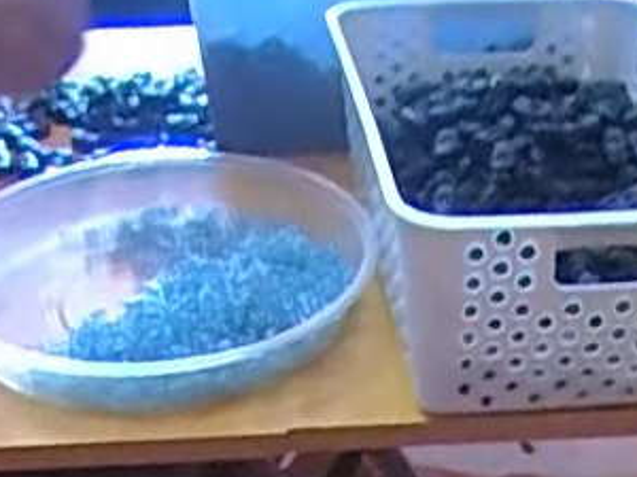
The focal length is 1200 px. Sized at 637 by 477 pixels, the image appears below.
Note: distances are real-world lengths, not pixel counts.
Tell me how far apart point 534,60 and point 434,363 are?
280 millimetres

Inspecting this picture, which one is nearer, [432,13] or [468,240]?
[468,240]

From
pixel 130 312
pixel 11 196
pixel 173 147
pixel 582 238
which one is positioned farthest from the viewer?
pixel 173 147

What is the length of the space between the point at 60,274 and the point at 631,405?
32.2cm

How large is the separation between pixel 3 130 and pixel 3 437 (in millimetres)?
337

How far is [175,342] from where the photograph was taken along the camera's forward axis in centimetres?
56.0

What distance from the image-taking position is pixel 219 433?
1.868ft

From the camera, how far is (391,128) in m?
0.711

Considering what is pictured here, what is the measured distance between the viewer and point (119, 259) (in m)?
0.668

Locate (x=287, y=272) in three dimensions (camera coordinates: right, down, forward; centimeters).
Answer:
(-1.6, 1.8, 62.2)

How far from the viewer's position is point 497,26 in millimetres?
754

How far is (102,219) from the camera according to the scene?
0.701 m

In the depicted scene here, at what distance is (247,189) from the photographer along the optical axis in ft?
2.371

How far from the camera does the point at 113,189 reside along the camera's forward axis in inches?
28.11

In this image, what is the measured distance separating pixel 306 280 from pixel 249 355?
0.070m

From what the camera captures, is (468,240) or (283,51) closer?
(468,240)

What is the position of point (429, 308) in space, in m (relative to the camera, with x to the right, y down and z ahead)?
(0.049, 0.031, 0.528)

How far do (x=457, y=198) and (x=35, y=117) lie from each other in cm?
34.1

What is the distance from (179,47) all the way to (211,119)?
26.5 cm

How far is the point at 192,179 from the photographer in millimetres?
743

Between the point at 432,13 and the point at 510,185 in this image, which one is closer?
the point at 510,185

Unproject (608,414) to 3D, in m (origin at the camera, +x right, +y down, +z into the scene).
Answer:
(0.136, 0.083, 0.563)

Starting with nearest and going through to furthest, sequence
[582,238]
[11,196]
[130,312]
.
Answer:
1. [582,238]
2. [130,312]
3. [11,196]
